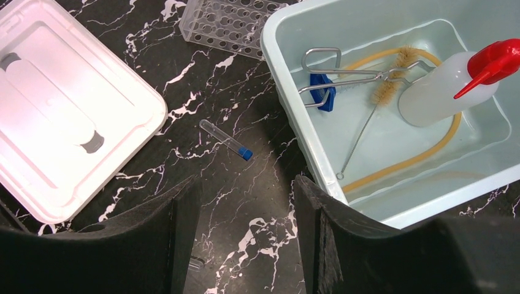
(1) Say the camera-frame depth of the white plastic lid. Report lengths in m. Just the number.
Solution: 0.366
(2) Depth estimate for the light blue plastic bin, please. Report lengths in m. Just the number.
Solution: 0.291
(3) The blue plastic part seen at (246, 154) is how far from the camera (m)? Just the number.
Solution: 0.353
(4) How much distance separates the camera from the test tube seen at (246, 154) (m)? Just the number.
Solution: 0.353
